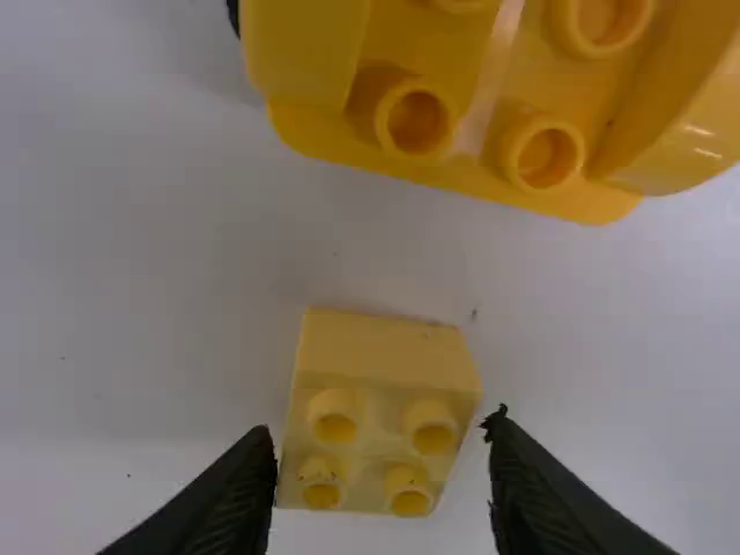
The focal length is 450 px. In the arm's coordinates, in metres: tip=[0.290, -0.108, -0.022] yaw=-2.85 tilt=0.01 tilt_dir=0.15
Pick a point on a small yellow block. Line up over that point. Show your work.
Small yellow block: pixel (386, 392)
Going straight down, the gripper lands at: (382, 445)
Gap right in the picture: about 0.000 m
Gap up in the picture: about 0.022 m
Picture right, in the arm's axes = (cos(yaw), sin(yaw)) = (cos(-2.85), sin(-2.85)) = (-0.958, -0.287)
Picture up, in the arm's axes = (-sin(yaw), cos(yaw)) = (0.287, -0.958)
Move = gap right * picture right + gap up * picture up = 0.000 * (-0.958, -0.287) + 0.022 * (0.287, -0.958) = (0.006, -0.021) m
Target = tip + move = (0.290, -0.108) + (0.006, -0.021) = (0.296, -0.129) m
Distance to move = sqrt(0.006^2 + (-0.021)^2) = 0.022 m
Lined up before moving (within 0.02 m)? 0.022 >= 0.02, so no
